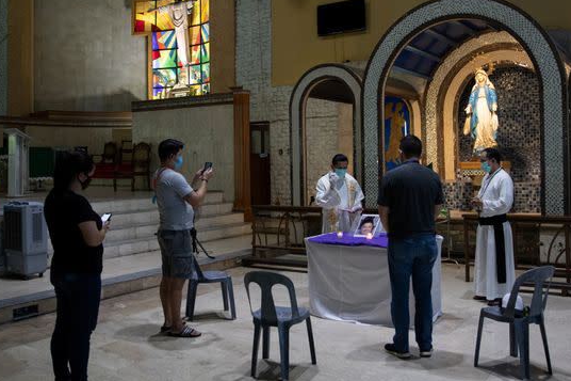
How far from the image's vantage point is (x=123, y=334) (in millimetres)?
5619

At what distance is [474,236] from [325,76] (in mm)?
3798

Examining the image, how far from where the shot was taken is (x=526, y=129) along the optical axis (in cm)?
1176

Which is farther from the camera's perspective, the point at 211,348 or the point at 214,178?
the point at 214,178

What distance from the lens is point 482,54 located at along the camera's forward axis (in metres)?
11.9

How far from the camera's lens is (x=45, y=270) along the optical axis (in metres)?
7.51

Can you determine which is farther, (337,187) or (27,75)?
(27,75)

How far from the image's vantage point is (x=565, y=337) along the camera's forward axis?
5.43m

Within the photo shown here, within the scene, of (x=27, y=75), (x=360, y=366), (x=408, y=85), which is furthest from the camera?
(x=27, y=75)

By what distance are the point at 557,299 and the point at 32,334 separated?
18.7ft

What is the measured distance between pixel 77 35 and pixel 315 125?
8.10 metres

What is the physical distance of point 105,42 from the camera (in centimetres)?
1644

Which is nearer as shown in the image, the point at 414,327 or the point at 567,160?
the point at 414,327

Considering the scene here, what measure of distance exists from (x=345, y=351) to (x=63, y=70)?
13747mm

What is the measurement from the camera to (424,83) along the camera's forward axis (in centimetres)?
1222

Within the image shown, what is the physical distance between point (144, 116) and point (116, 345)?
895 cm

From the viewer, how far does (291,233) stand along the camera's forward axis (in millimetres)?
11273

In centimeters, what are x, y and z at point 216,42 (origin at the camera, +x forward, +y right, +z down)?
(1326, -157, -339)

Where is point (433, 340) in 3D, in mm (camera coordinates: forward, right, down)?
(5363, 1314, 1334)

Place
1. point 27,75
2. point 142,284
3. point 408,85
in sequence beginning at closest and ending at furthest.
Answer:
point 142,284 < point 408,85 < point 27,75

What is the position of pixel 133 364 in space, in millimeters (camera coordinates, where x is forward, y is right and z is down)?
(4765, -1212, 1380)

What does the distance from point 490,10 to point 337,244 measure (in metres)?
5.01

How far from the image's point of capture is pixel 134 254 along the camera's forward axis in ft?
29.7
